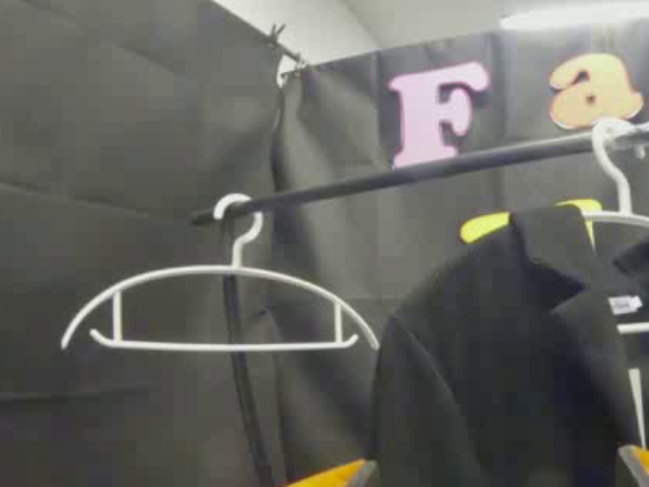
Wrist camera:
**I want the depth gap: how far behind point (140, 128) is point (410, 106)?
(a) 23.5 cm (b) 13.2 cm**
(a)

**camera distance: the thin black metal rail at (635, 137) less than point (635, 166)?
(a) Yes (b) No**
(a)

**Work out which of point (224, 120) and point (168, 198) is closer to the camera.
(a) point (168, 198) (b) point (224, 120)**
(a)

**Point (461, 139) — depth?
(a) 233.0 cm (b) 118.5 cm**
(b)

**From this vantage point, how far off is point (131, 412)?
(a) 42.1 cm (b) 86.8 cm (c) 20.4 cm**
(b)

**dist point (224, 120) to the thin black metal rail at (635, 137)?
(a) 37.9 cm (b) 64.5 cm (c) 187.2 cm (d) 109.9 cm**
(d)

